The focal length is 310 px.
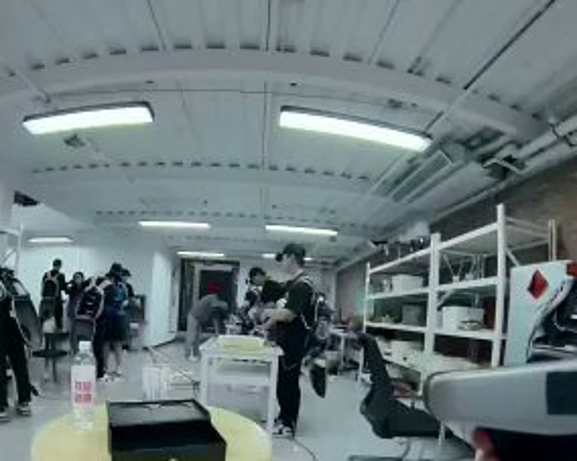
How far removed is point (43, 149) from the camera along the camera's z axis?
3.252m

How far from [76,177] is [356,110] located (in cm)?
367.9

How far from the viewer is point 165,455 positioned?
44.5 cm

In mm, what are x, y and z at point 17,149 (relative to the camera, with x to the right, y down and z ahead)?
(-3195, -1226, 3098)

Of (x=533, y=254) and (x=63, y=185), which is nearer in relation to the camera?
(x=533, y=254)

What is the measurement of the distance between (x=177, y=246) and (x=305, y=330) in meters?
3.560

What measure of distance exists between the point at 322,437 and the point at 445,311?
5.549 ft

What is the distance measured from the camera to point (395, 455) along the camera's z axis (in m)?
1.847

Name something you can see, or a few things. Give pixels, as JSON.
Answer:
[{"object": "box", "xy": [167, 439]}]

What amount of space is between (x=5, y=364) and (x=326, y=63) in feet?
11.202

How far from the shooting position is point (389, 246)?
442.5cm

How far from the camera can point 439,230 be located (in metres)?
4.164

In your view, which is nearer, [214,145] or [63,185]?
[214,145]

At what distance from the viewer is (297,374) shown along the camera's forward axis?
2218 millimetres

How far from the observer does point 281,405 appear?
218.3 cm

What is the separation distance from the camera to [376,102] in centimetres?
270.1

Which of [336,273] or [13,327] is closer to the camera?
[13,327]

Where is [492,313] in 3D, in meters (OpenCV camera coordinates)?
(2.106, 0.725, 2.761)
